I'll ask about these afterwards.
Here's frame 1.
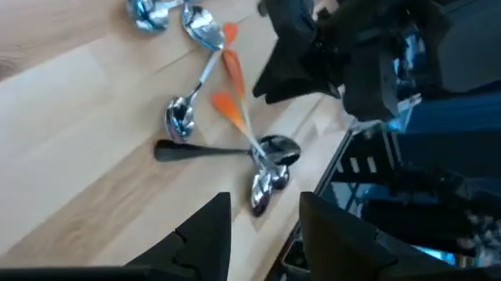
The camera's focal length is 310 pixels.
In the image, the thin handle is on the left.
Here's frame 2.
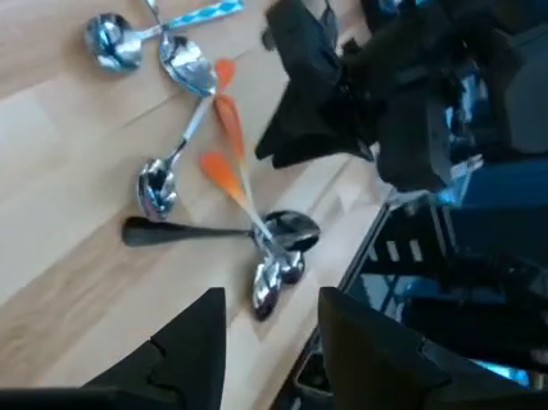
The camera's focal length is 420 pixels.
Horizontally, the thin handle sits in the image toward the left.
